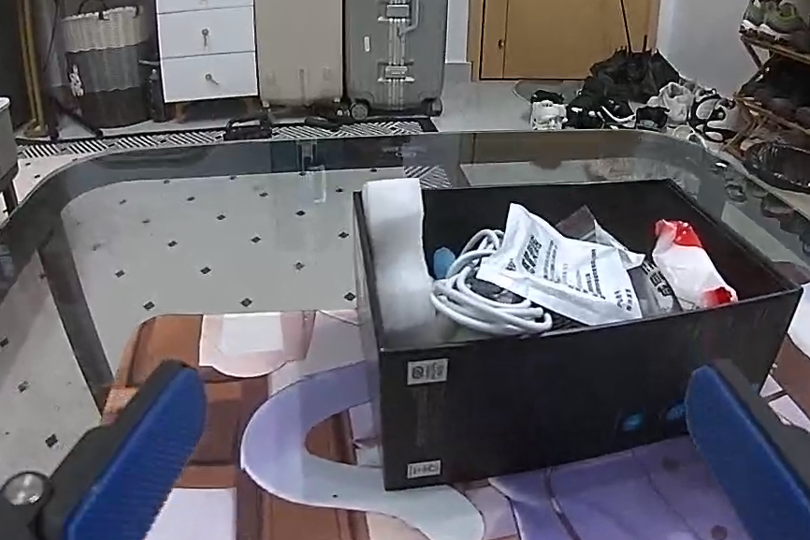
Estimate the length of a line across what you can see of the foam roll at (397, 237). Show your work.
Real size ≈ 6.4 cm
Edge pixels: (389, 179), (411, 330)
Size in the image = √((411 - 389)² + (330 - 179)²) = 153 px
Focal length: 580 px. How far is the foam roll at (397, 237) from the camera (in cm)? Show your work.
Distance = focal length × real size / size in the image = 580 × 6.4 / 153 = 24.3 cm
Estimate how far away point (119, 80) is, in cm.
178.6
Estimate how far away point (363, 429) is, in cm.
23.1
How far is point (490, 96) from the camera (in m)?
2.309
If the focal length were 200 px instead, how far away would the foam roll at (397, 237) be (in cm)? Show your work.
Distance = focal length × real size / size in the image = 200 × 6.4 / 153 = 8.4 cm
